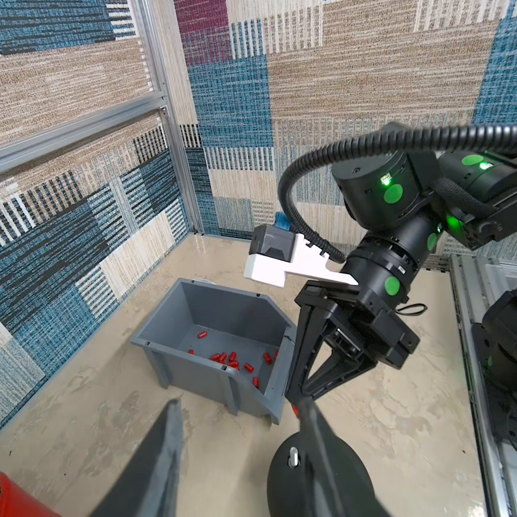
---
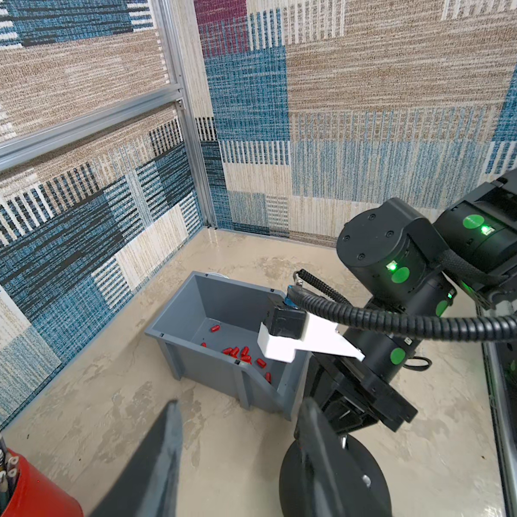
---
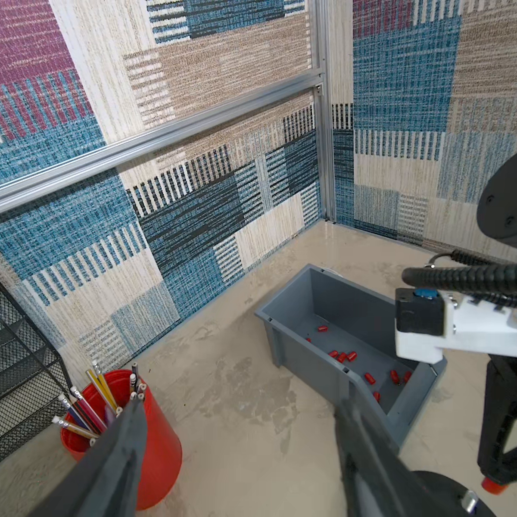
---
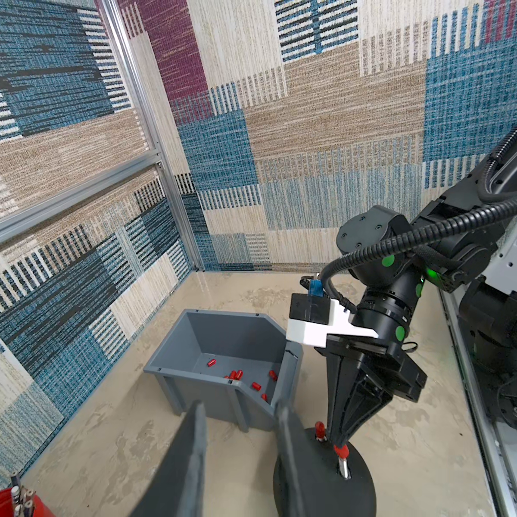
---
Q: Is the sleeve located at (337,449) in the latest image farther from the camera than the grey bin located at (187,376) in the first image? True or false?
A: false
